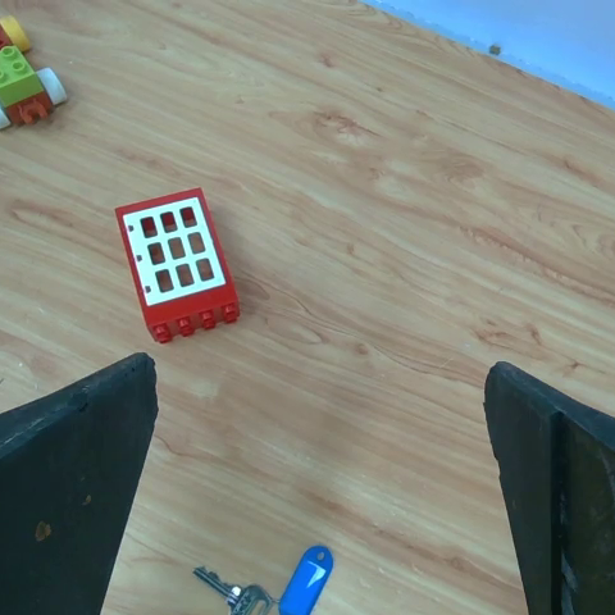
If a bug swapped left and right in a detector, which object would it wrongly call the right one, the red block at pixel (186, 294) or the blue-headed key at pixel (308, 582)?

the red block

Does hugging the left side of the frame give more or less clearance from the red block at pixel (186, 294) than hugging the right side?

less

